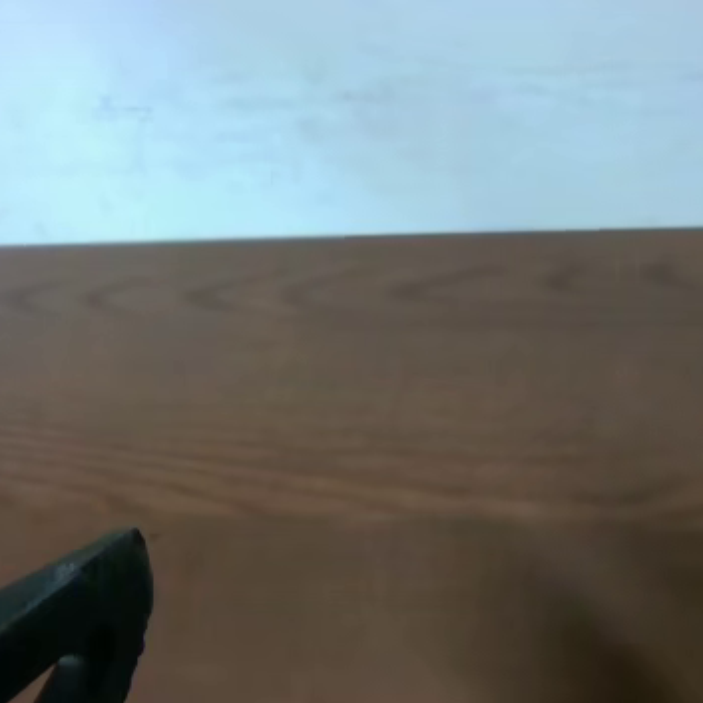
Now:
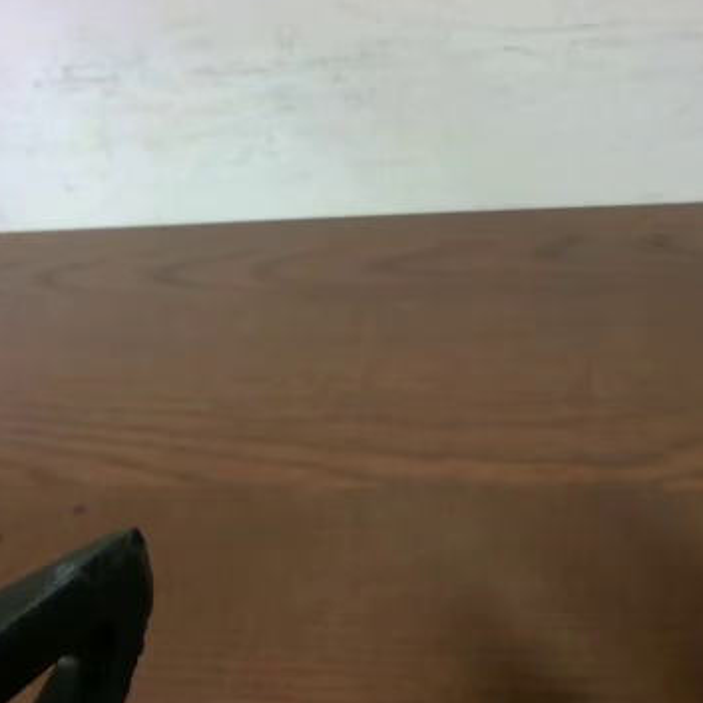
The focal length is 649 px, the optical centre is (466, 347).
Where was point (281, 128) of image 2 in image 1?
[307, 155]
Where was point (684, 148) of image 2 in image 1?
[685, 179]
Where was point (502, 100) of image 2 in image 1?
[516, 134]
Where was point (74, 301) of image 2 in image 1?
[122, 323]
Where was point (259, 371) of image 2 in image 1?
[298, 401]
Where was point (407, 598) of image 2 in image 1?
[436, 621]
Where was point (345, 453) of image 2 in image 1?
[378, 485]
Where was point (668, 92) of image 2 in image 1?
[671, 129]
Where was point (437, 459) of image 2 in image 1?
[458, 493]
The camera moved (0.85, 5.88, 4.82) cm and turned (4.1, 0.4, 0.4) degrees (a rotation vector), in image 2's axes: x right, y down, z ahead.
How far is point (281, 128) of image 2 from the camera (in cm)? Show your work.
Match in image 1: (307, 155)
Lens distortion: small
Corrected for the turn = (307, 155) rotated by (-4.1, -0.4, -0.4) degrees = (304, 205)
Disparity in y = 205 - 128 = 77 px
Pixels from centre = 205 - 347 = -142 px
Depth = (focal length * move down - pixels from centre * move ahead) / disparity = (649 * 5.88 - (-142) * 4.82) / 77 = (3816.12 - (-684.44)) / 77 = 4500.56 / 77 = 58.4 cm
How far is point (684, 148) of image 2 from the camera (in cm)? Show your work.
Match in image 1: (685, 179)
Lens distortion: small
Corrected for the turn = (685, 179) rotated by (-4.1, -0.4, -0.4) degrees = (676, 227)
Disparity in y = 227 - 148 = 79 px
Pixels from centre = 227 - 347 = -120 px
Depth = (focal length * move down - pixels from centre * move ahead) / disparity = (649 * 5.88 - (-120) * 4.82) / 79 = (3816.12 - (-578.4)) / 79 = 4394.52 / 79 = 55.6 cm
